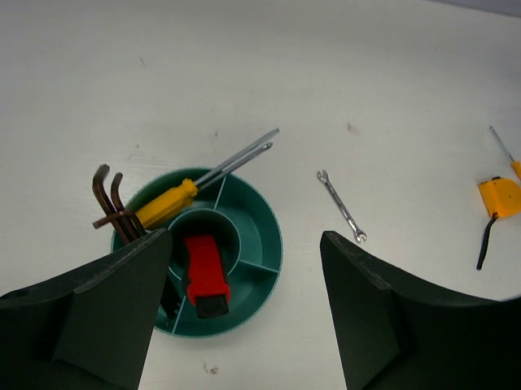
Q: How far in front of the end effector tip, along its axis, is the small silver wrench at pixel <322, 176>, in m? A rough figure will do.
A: 0.21 m
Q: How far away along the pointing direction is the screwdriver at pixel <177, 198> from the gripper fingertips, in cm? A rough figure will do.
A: 10 cm
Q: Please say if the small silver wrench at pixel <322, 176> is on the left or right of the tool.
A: right
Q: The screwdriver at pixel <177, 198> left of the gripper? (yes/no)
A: yes
